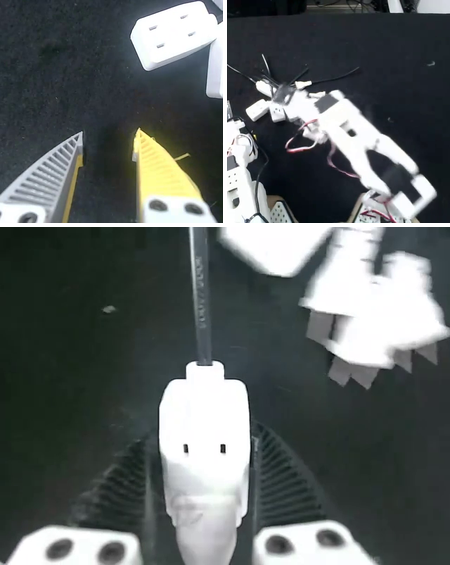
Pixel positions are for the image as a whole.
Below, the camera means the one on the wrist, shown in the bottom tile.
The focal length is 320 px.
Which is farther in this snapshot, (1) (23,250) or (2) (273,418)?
(2) (273,418)

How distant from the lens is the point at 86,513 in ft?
0.27

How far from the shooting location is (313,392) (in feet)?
0.56

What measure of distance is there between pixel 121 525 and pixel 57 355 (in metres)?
0.11

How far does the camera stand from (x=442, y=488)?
0.637 ft

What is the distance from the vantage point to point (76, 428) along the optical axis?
0.17 metres

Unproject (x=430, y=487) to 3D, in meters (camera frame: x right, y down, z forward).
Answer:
(0.127, 0.058, 0.193)

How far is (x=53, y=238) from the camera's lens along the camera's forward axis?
0.14 m

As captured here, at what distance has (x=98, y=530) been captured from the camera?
0.08 m

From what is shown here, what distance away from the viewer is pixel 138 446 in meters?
0.12

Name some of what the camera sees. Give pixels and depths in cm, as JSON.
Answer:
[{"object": "plug", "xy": [203, 409], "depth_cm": 10.9}]

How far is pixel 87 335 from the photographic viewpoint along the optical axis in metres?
0.15

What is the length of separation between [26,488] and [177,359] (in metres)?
0.11

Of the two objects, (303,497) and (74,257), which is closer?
(303,497)

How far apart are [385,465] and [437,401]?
0.149 feet

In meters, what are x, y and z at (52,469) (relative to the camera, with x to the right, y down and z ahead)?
(-0.094, 0.043, 0.178)

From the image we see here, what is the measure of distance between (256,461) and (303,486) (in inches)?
0.78

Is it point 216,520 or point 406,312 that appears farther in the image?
point 406,312
